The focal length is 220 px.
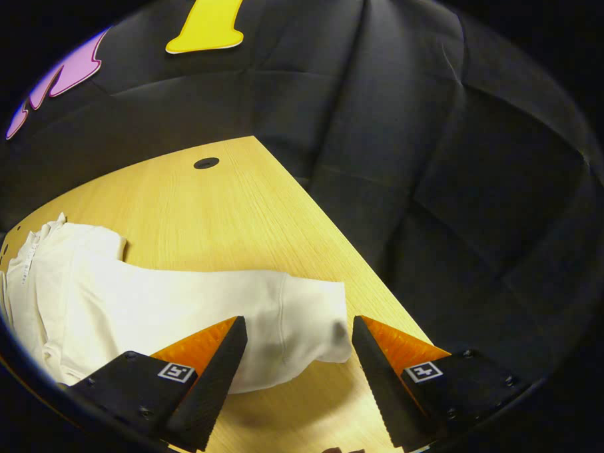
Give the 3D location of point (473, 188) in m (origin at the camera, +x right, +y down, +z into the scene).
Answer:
(0.337, -0.086, 0.314)

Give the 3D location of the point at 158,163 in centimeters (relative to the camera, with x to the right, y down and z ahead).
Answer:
(-33.0, -16.6, 39.2)

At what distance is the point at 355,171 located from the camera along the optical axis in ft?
1.788

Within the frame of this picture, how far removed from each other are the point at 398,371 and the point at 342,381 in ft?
0.251

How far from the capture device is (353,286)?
18.8 centimetres

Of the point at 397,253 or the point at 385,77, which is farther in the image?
the point at 397,253

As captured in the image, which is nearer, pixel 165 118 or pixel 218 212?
pixel 218 212

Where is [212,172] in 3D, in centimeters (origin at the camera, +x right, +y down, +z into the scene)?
(-16.1, -11.1, 35.3)

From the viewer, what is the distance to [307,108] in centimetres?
50.6

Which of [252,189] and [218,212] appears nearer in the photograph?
[218,212]

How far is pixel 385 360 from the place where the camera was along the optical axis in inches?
3.11

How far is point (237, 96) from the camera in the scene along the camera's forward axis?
1.370 feet

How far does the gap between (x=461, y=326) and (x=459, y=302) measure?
94 millimetres

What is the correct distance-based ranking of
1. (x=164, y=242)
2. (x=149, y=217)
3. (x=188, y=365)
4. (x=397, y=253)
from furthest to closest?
1. (x=397, y=253)
2. (x=149, y=217)
3. (x=164, y=242)
4. (x=188, y=365)

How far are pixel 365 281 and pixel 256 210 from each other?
0.550ft

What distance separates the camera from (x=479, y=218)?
31.6cm

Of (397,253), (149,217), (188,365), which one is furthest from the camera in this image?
(397,253)

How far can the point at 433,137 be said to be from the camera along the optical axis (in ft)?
1.210

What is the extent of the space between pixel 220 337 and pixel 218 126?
542 mm

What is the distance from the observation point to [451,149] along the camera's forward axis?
33.7cm

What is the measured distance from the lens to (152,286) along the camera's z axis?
6.64 inches

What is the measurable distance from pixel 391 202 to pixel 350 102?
0.314m

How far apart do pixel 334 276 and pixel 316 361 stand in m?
0.092
